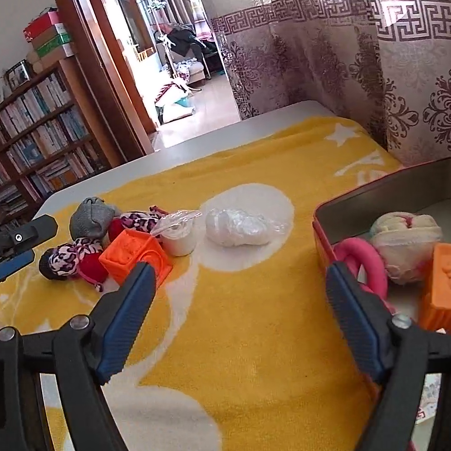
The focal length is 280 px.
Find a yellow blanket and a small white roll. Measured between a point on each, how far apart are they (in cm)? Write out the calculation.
Yellow blanket: pixel (241, 374), depth ≈ 18.3 cm
Small white roll: pixel (178, 239), depth ≈ 29.5 cm
Offset across the image ≈ 11.3 cm
Depth offset = 29.5 - 18.3 = 11.2 cm
Distance = √(offset across the image² + depth offset²) = √(11.3² + 11.2²) = 15.9 cm
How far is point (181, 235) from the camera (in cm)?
29.6
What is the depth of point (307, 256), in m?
0.27
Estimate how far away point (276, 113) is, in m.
0.62
